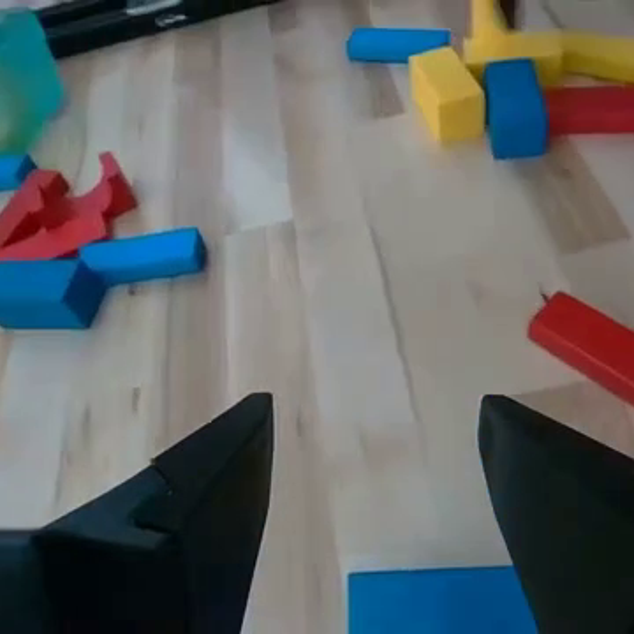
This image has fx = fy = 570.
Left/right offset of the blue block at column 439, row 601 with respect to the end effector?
Close to 0.029m to the right.
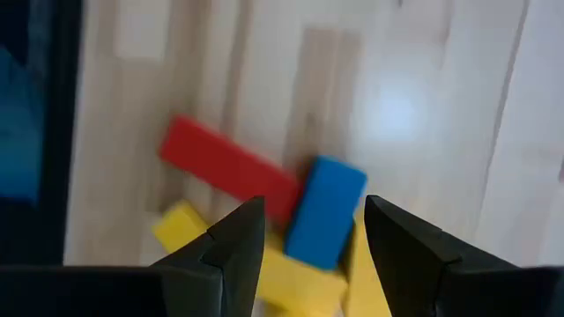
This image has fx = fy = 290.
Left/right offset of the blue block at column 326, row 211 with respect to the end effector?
Close to 0.010m to the right.
